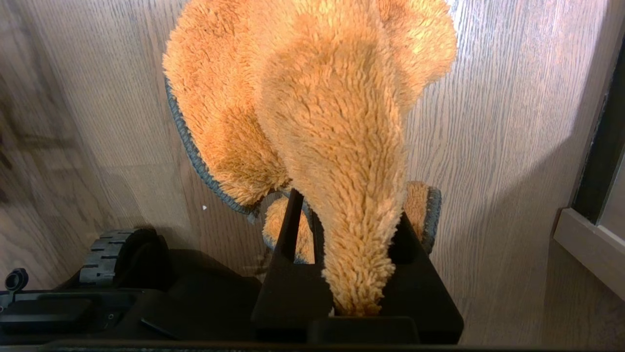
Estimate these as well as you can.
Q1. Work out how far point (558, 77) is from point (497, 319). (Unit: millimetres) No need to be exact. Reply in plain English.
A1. As the crow flies, point (558, 77) to point (497, 319) is 466 millimetres.

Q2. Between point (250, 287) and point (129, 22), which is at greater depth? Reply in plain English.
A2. Depth comparison of point (250, 287) and point (129, 22): the farther is point (250, 287).

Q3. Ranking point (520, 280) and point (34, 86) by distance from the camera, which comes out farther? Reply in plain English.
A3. Ranking point (520, 280) and point (34, 86) by depth, the farther comes out as point (520, 280).

